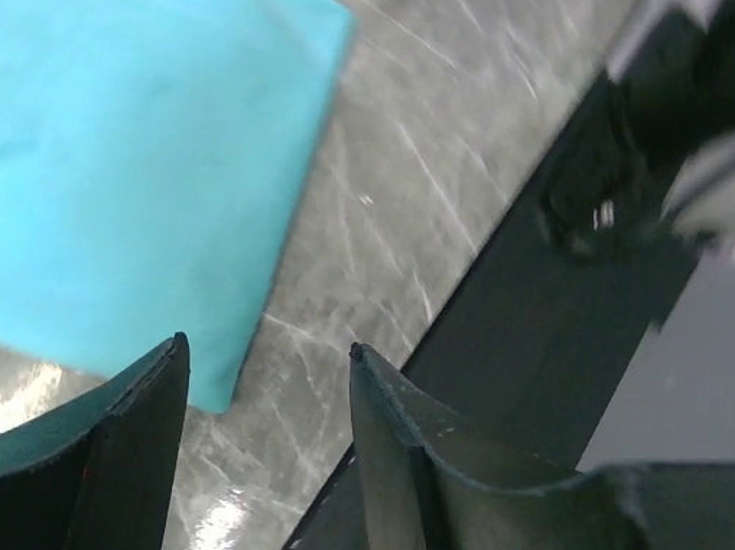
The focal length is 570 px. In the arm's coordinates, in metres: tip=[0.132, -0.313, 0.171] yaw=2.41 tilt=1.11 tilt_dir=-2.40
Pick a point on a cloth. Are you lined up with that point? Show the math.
Cloth: pixel (80, 120)
Where the gripper would land if lowered vertically: (226, 380)
Gap right in the picture ≈ -0.081 m
Gap up in the picture ≈ 0.130 m
Picture right, in the arm's axes = (cos(yaw), sin(yaw)) = (cos(2.41), sin(2.41)) = (-0.744, 0.668)
Picture up, in the arm's axes = (-sin(yaw), cos(yaw)) = (-0.668, -0.744)
Move = gap right × picture right + gap up × picture up = -0.081 × (-0.744, 0.668) + 0.130 × (-0.668, -0.744) = (-0.027, -0.151) m
New position = tip + move = (0.132, -0.313) + (-0.027, -0.151) = (0.105, -0.464) m
Length of the move = √((-0.027)² + (-0.151)²) = 0.153 m
Lined up (within 0.02 m)? 0.153 ≥ 0.02, so no
